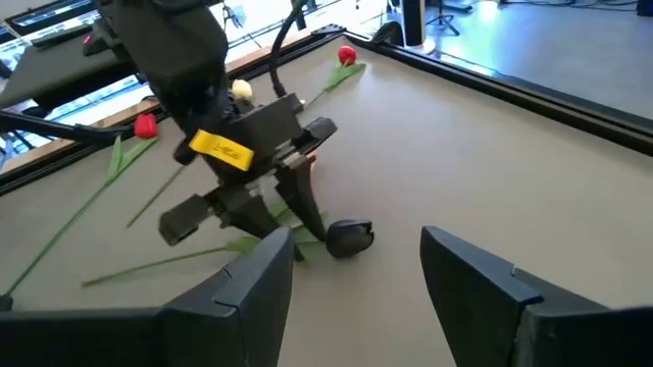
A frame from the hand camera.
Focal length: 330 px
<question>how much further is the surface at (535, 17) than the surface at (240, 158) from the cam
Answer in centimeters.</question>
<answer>230.6 centimeters</answer>
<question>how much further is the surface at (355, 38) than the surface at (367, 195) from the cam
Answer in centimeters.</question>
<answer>31.4 centimeters</answer>
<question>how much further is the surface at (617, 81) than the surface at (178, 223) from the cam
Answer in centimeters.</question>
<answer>157.1 centimeters</answer>
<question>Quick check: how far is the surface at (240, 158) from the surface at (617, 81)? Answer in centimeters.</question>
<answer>232.6 centimeters</answer>
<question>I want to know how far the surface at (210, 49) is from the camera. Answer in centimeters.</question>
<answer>21.0 centimeters</answer>
